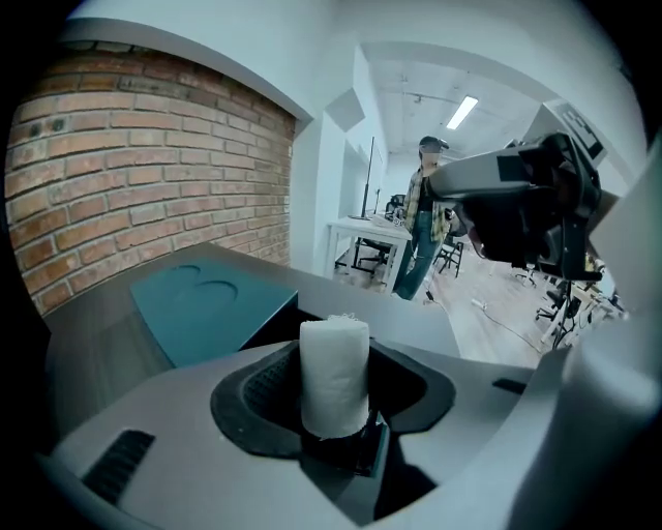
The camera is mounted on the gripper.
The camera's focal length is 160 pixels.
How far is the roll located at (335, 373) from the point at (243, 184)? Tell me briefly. I'd say 31.8 inches.
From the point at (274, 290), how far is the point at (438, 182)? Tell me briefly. ~8.2 inches
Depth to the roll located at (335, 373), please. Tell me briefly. 2.9 inches from the camera.
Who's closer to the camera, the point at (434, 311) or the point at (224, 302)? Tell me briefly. The closer one is the point at (224, 302).
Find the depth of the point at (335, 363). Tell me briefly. 2.9 inches from the camera.
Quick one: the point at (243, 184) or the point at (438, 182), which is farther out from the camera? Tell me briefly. I'd go with the point at (243, 184).
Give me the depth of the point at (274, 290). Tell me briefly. 7.7 inches.
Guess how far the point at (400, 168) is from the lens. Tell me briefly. Approximately 148.5 inches.
